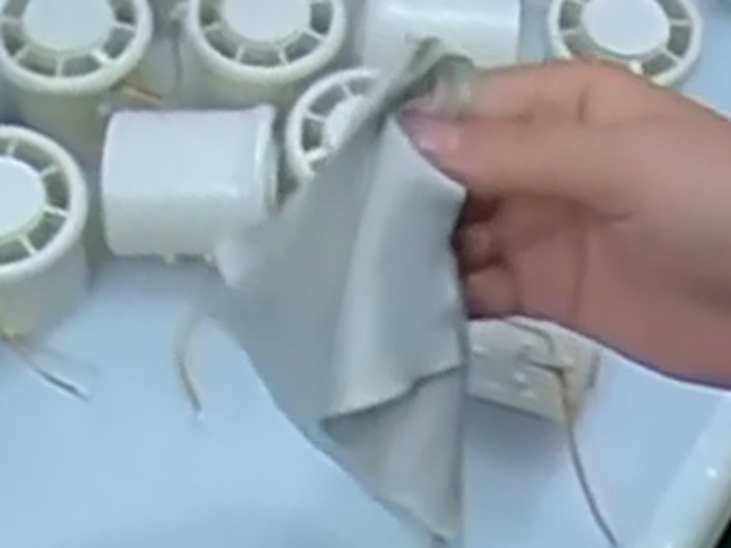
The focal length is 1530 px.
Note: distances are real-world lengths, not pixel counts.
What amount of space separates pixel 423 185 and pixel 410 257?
0.053ft

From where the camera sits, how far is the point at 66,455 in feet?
1.699

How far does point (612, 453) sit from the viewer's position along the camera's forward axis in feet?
1.626

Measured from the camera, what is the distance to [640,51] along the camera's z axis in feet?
1.765

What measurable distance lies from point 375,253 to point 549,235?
5.4 cm

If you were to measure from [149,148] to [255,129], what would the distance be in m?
0.037

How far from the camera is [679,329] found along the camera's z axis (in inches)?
13.61

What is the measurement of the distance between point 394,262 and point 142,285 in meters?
0.221

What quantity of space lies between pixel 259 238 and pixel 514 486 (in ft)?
0.679

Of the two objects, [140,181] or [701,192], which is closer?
[701,192]

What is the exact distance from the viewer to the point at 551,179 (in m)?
0.328

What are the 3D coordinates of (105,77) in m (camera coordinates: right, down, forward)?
(-0.090, -0.068, 0.529)

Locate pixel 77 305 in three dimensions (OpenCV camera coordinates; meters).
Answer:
(-0.101, 0.011, 0.535)

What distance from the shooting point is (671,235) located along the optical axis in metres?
0.330

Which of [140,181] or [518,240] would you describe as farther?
[140,181]

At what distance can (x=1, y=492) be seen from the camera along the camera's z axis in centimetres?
51.3

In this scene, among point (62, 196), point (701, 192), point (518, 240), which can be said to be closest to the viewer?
point (701, 192)

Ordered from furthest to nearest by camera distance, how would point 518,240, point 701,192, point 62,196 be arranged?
point 62,196 > point 518,240 > point 701,192

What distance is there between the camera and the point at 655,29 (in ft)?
1.778

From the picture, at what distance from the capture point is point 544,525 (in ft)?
1.643

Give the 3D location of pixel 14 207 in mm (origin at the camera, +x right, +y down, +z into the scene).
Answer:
(-114, -21, 495)

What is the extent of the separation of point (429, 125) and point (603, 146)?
0.128 ft
